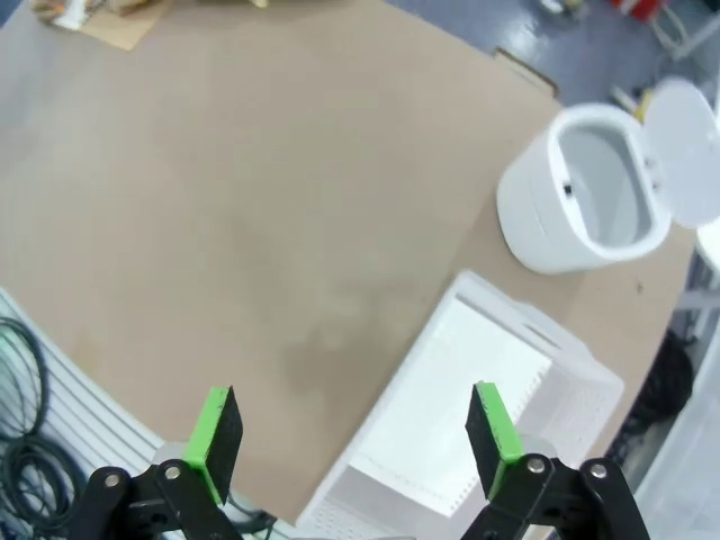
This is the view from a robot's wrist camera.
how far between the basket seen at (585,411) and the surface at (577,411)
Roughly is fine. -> 12 mm
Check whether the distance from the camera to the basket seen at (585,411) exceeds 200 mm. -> yes
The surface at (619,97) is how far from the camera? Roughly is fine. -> 1364 mm
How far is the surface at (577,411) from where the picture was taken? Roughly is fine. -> 386 mm
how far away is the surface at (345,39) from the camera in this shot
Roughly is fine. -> 438 mm
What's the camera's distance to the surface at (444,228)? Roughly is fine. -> 427 mm
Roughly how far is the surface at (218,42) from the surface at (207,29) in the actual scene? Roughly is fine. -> 31 mm
